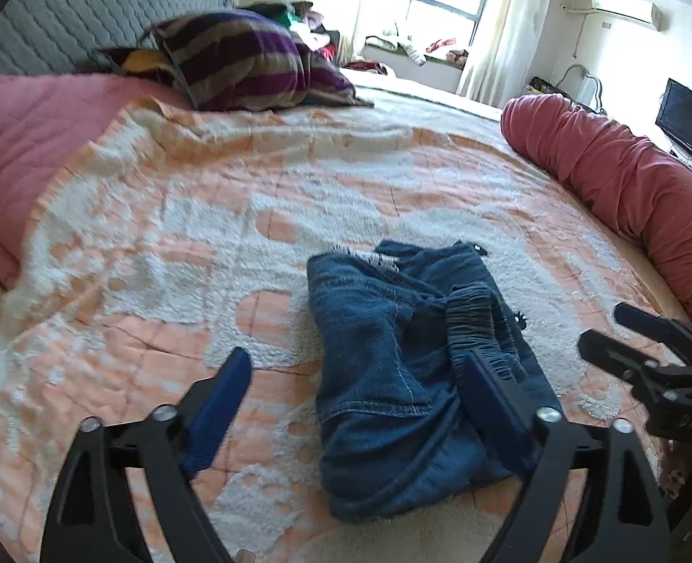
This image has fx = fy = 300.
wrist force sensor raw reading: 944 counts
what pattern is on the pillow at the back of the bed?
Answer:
Purple and tan stripes
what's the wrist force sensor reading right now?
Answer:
It's reading 944 counts.
Could you estimate how far the striped pillow at (x=244, y=62) is from the camera in centimeters? Number only.
Answer:
44.0
Distance of the jeans at (x=418, y=385) from camera < 28cm? True or false?
Answer:
True.
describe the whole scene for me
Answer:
A bedroom seen from over a bed with a peach and white patterned cover, with black gripper fingers in the foreground. A blue denim garment lies folded in the middle, with pink bedding to either side and a pillow at the back. Behind the bed there's a bright window with pale curtains, plus an air conditioner on the wall and a dark screen at the right.
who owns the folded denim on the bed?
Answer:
Can't tell who owns it from a photo.
